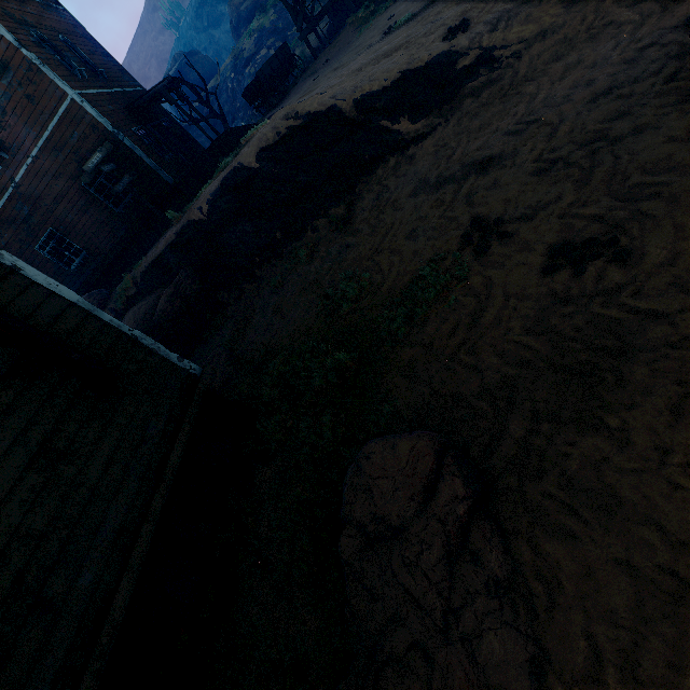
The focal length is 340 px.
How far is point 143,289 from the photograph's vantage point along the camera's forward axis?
38.1 feet

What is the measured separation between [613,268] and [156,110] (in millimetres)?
22734

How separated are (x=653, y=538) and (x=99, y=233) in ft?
63.8

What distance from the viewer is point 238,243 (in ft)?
32.9

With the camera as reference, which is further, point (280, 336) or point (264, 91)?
point (264, 91)

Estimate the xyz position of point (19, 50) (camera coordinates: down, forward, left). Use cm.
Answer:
(-993, 1162, 1095)

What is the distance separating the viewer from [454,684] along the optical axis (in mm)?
2057

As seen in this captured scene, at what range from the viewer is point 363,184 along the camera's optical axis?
323 inches

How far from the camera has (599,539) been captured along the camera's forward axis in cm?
207

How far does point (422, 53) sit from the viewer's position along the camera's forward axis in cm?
810

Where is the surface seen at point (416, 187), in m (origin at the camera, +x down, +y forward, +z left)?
(-3.06, 6.68, -1.39)

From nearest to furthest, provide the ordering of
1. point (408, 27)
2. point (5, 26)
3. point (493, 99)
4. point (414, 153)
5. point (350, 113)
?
point (493, 99)
point (414, 153)
point (350, 113)
point (408, 27)
point (5, 26)

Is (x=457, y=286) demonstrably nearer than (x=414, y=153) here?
Yes

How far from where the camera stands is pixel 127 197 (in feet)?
47.9

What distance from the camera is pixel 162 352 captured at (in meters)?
5.08

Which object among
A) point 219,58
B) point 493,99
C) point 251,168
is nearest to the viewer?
point 493,99

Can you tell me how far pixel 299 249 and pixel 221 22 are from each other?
217ft

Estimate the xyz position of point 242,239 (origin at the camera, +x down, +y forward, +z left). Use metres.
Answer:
(-3.03, 9.95, 2.97)

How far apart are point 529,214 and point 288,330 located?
4411mm

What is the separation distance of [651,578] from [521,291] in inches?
97.7

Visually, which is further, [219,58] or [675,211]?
[219,58]

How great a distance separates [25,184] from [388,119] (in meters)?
15.1

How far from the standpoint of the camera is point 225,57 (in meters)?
53.9
